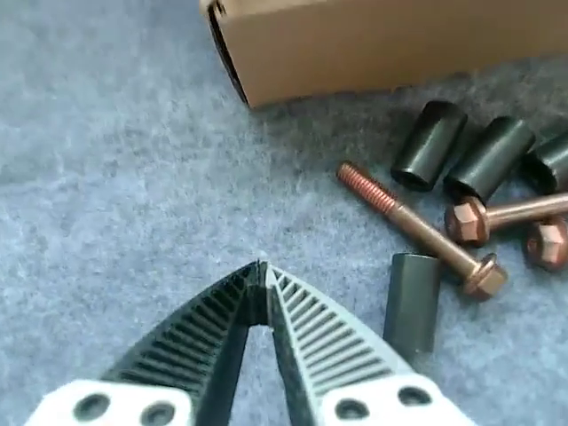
> Given the surface at (x=410, y=251) and the surface at (x=109, y=75), return the one farther from the camera.
The surface at (x=109, y=75)
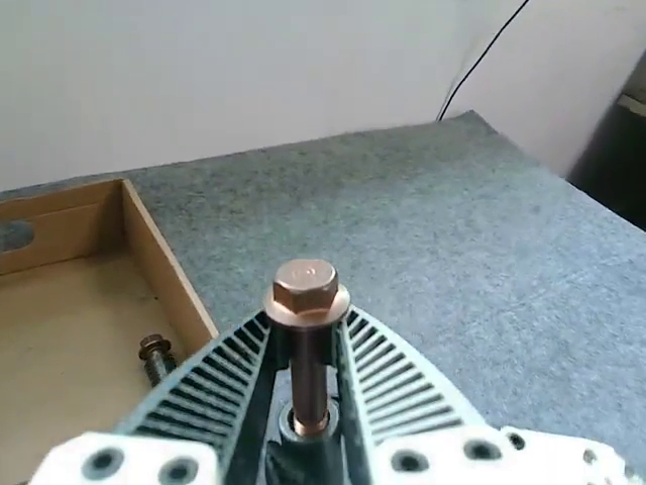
> Given the copper-coloured bolt @ (x=306, y=291) and the surface at (x=398, y=422), return the one farther from the camera.
The copper-coloured bolt @ (x=306, y=291)
